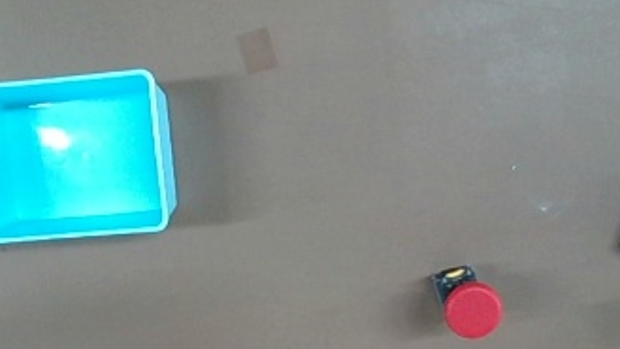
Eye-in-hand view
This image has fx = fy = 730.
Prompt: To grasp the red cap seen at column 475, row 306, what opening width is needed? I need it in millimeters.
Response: roughly 38 mm

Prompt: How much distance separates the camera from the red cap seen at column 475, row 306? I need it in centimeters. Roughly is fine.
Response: roughly 49 cm

